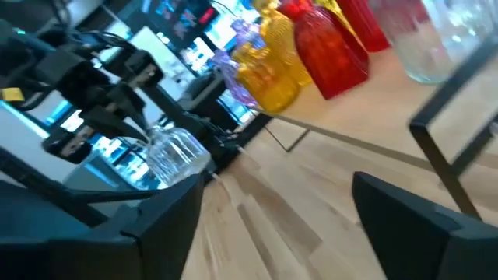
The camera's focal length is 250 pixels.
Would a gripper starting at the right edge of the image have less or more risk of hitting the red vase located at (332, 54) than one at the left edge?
more

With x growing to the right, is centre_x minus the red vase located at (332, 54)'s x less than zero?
yes

